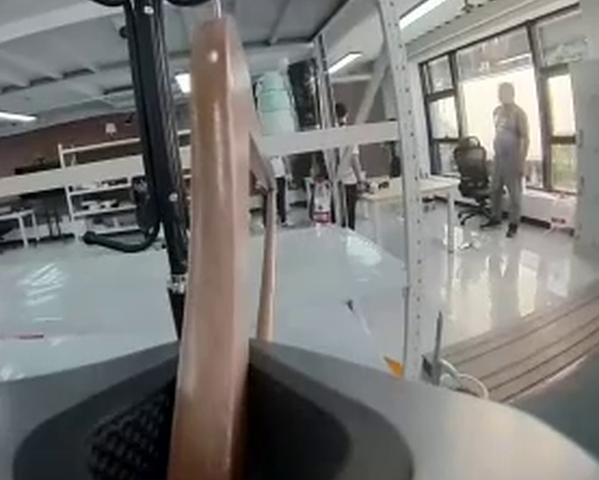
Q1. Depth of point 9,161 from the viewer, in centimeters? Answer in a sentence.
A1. The depth of point 9,161 is 374 cm.

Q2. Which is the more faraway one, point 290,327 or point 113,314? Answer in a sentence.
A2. Between point 290,327 and point 113,314, the one lying at greater depth is point 290,327.

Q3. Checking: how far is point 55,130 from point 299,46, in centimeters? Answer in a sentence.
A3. A straight line from point 55,130 to point 299,46 would be 439 cm long.

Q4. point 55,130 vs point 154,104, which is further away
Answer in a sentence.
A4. Between point 55,130 and point 154,104, the object deeper in the scene is point 55,130.

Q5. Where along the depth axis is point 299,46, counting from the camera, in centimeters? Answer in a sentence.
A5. The z-distance from the camera to point 299,46 is 126 cm.

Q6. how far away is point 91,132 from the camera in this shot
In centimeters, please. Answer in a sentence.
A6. The camera is separated from point 91,132 by 387 cm.

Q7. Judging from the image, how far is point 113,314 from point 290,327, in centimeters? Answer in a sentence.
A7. The real-world distance between point 113,314 and point 290,327 is approximately 74 cm.

